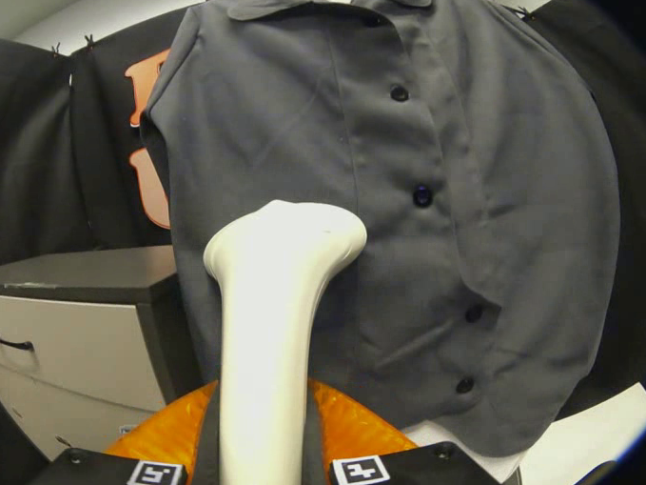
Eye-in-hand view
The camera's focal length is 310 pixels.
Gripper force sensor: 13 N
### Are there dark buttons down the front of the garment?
Yes, there are.

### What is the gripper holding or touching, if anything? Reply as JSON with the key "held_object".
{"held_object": "white handheld device with a wide head, like a garment steamer"}

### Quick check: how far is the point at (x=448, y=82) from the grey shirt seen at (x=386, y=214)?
roughly 16.1 centimeters

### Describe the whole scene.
A grey button-up garment hangs in front of black curtains, with a white handheld device that looks like a steamer held up to it. A white cabinet with a dark top stands on the left, and part of some orange lettering shows on the curtain behind. The orange fingers of the gripper and two square black-and-white markers are visible at the bottom.

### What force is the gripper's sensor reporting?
The gripper's force sensor is reporting 13 N.

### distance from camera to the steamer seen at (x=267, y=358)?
roughly 10.3 centimeters

